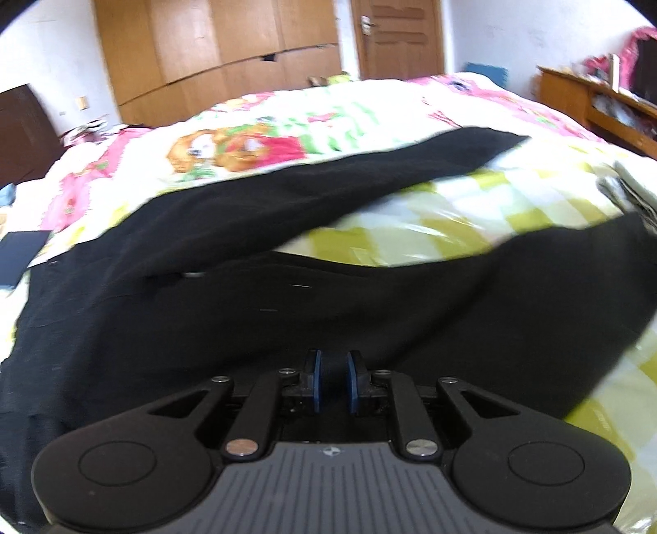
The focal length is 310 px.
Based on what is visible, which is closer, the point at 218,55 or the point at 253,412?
the point at 253,412

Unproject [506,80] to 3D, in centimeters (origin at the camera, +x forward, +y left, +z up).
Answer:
(169.1, -134.6, 158.1)

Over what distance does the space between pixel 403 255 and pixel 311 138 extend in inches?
14.21

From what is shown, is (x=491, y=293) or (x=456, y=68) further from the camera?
(x=456, y=68)

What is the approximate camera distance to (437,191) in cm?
33.9

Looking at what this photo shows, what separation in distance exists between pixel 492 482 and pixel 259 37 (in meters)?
2.254

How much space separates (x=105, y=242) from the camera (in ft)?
1.008

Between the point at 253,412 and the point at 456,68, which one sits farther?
the point at 456,68

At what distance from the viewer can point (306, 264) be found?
8.97 inches

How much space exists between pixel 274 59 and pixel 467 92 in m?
1.424

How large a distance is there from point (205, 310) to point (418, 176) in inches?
11.32

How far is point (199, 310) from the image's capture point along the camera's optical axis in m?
0.208

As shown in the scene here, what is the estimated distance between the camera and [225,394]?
84 mm

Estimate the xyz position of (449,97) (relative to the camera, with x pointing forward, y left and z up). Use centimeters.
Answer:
(66.4, -31.0, 49.8)

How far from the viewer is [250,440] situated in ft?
0.202

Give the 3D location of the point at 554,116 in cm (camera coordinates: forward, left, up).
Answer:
(65.6, -69.0, 52.3)

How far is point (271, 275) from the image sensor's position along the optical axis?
8.72 inches

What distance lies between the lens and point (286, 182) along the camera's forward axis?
1.182ft

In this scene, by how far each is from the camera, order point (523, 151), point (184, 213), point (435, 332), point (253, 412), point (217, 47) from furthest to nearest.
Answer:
1. point (217, 47)
2. point (523, 151)
3. point (184, 213)
4. point (435, 332)
5. point (253, 412)

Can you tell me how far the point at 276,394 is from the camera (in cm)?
8.5

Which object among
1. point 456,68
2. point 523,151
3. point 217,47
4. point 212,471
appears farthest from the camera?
point 456,68

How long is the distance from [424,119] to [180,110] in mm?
1901

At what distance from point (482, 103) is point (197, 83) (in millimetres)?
1856
